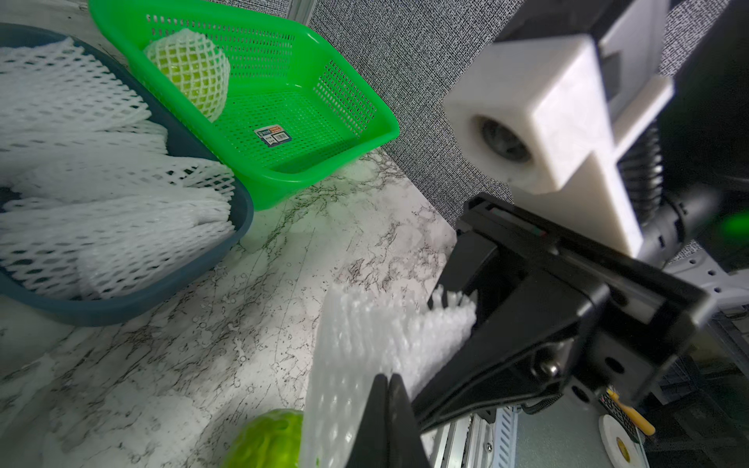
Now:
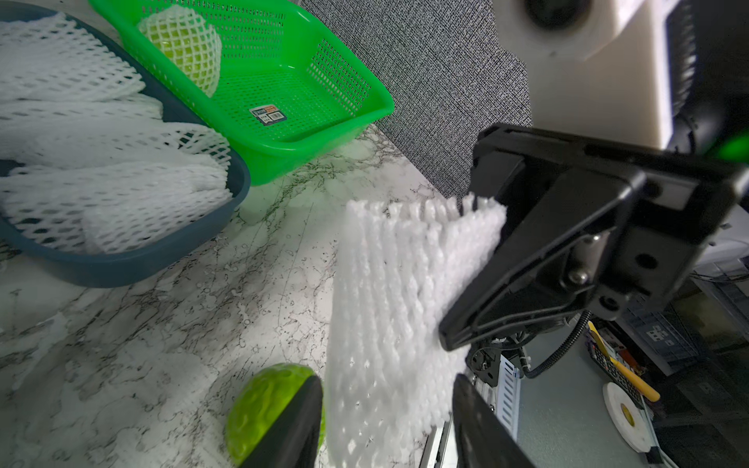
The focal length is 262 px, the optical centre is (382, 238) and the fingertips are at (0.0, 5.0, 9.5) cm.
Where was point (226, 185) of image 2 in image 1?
[229, 217]
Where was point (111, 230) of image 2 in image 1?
[108, 270]
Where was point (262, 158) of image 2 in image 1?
[266, 188]
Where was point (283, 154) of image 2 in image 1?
[287, 185]
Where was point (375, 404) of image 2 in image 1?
out of view
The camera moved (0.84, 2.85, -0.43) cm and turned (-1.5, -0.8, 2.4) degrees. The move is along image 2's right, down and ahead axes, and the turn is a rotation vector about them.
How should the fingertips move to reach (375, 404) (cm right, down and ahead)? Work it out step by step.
Match in image 1: out of view, so can't triangulate
Estimated depth ≈ 9.4 cm
Right of the camera ≈ -0.3 cm
Down from the camera ≈ 5.6 cm
Offset = (right, down, depth) - fingertips = (-0.3, 5.6, 9.4) - (0.0, 5.0, 9.5) = (-0.3, 0.6, -0.1) cm
Between the fingers? yes
